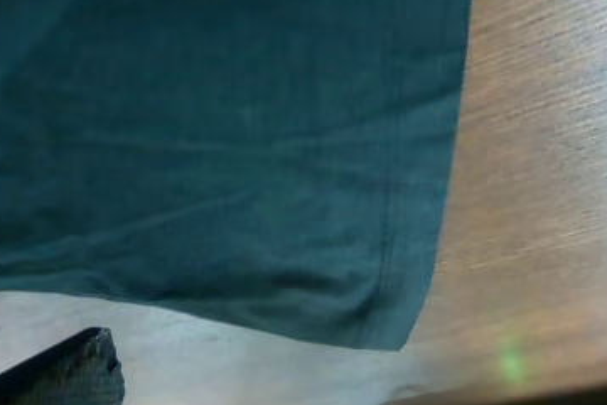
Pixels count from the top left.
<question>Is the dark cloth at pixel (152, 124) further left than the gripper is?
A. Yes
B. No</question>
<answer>A.</answer>
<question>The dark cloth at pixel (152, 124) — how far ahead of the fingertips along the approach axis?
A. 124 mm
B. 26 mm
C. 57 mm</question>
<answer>A.</answer>
